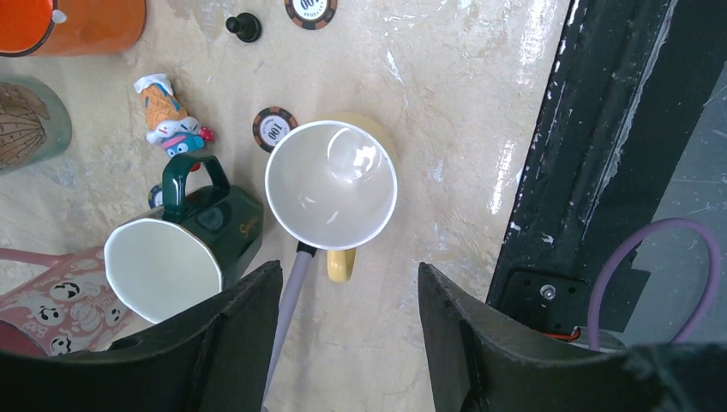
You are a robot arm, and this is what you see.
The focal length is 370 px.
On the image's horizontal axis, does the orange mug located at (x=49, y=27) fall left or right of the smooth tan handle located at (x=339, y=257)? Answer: Left.
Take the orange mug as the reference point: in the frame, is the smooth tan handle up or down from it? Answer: Down.
